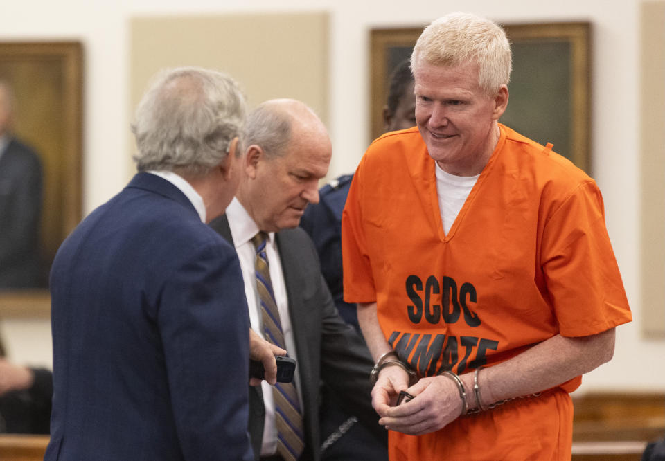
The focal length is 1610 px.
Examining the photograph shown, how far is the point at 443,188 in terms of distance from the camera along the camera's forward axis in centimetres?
431

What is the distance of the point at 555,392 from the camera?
165 inches

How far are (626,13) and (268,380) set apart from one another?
7.67 metres

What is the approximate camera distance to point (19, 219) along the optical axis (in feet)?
38.4

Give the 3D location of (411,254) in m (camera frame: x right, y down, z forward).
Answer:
(0.21, 0.06, 4.30)

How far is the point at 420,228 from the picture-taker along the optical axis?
4.29 meters

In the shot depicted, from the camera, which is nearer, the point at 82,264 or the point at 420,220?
the point at 82,264

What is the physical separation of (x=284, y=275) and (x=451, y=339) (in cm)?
121

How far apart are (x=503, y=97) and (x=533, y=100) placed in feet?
23.5

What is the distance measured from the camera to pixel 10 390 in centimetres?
582

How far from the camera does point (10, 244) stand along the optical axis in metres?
11.7

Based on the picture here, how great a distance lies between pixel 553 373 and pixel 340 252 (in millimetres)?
2424

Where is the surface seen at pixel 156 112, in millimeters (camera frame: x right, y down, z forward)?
(-389, -261, 3562)

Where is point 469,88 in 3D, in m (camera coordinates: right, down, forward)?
(0.33, -0.35, 3.95)

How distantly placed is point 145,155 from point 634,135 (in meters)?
7.94

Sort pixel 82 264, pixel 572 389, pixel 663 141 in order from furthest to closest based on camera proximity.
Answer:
1. pixel 663 141
2. pixel 572 389
3. pixel 82 264

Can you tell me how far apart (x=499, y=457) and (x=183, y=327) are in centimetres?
123

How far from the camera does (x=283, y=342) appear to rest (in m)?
5.17

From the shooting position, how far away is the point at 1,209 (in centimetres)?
1170

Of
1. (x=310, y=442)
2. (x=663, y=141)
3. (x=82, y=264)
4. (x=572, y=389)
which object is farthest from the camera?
(x=663, y=141)

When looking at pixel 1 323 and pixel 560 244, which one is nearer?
pixel 560 244

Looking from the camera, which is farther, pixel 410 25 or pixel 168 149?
pixel 410 25

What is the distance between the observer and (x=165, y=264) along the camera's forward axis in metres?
3.20
